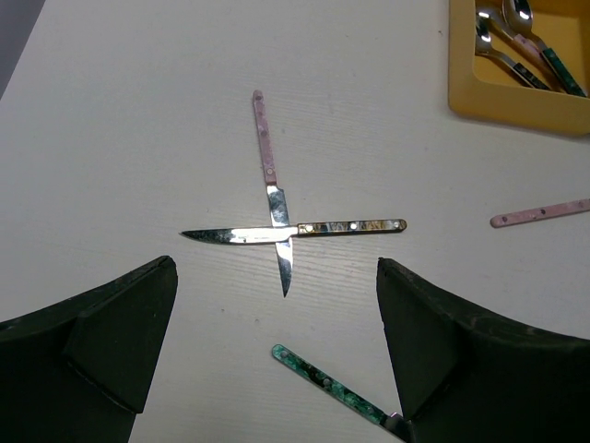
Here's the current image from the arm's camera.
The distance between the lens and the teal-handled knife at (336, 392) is 32.6 centimetres.
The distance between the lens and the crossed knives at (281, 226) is 37.5 centimetres.
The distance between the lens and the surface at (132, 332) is 10.9 centimetres.
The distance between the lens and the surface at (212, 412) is 32.2 centimetres.
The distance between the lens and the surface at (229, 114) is 41.3 centimetres.
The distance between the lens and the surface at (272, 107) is 41.9 centimetres.
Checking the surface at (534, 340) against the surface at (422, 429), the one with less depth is the surface at (534, 340).
